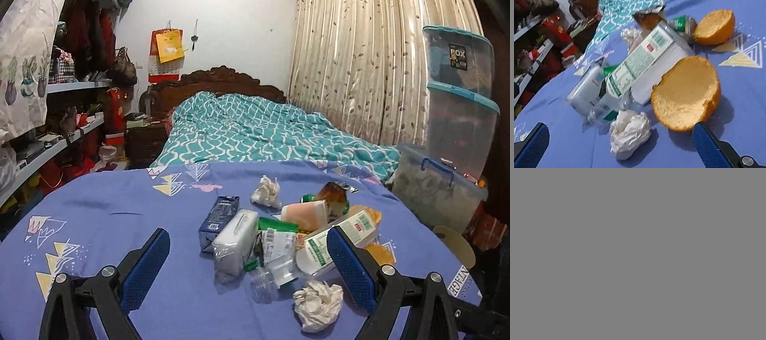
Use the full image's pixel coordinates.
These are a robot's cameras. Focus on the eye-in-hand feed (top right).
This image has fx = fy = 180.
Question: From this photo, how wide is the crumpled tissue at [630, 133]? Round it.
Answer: 0.07 m

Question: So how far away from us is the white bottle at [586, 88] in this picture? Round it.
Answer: 0.34 m

